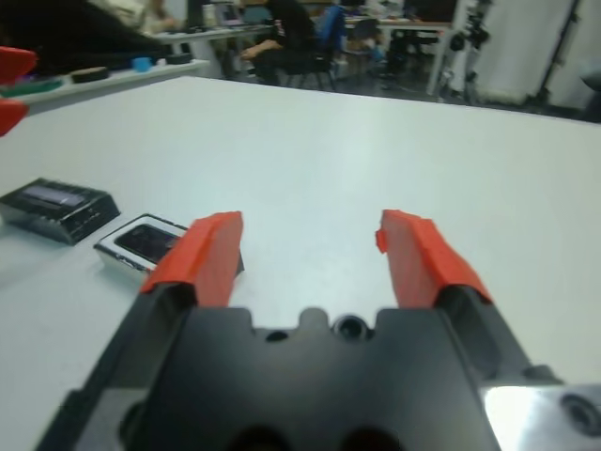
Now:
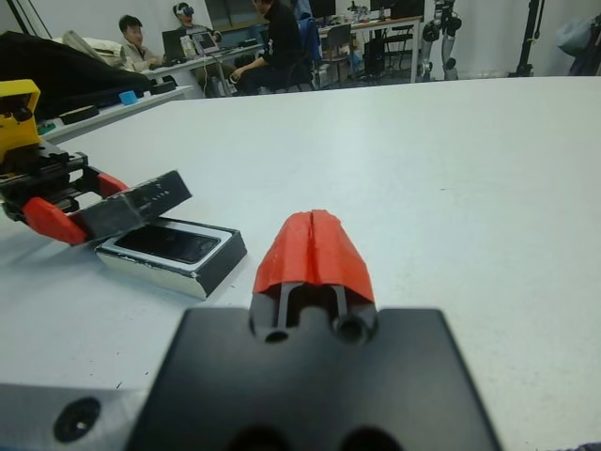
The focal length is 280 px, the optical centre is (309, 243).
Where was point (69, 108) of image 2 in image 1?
[80, 66]
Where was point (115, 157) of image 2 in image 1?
[120, 132]
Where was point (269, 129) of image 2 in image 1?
[279, 128]
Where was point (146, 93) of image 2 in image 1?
[161, 61]
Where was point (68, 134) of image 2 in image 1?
[75, 94]
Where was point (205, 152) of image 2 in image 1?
[212, 143]
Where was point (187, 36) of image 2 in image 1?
[211, 4]
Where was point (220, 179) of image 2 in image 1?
[223, 178]
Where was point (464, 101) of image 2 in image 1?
[475, 132]
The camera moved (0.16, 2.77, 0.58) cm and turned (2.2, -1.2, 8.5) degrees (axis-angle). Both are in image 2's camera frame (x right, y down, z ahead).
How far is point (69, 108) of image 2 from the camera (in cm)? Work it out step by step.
Match in image 1: (80, 66)
Lens distortion: small
Corrected for the turn = (80, 66) rotated by (-2.2, 1.2, -8.5) degrees = (72, 117)
Shift in y = 117 - 108 = 9 px, too small to triangulate
Depth by eye ≈ 98.5 cm
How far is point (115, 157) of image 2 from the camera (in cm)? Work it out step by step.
Match in image 1: (120, 132)
Lens distortion: small
Corrected for the turn = (120, 132) rotated by (-2.2, 1.2, -8.5) degrees = (118, 173)
Shift in y = 173 - 157 = 16 px
Pixels from centre = 173 - 243 = -70 px
Depth = (focal length × move down - pixels from centre × move ahead) / shift = (280 × 2.77 - (-70) × 0.58) / 16 = (775.6 - (-40.6)) / 16 = 816.2 / 16 = 51.0 cm
